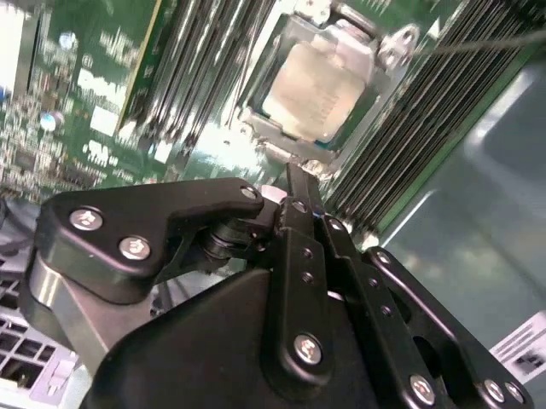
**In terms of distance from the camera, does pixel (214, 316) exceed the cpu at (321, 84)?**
No.

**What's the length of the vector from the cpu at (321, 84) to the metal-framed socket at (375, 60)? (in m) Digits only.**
0.030

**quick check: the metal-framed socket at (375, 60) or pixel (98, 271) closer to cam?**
pixel (98, 271)

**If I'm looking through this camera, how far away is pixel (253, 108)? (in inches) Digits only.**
7.2

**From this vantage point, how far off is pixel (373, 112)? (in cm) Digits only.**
18.4

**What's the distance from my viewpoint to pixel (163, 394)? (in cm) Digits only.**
5.2

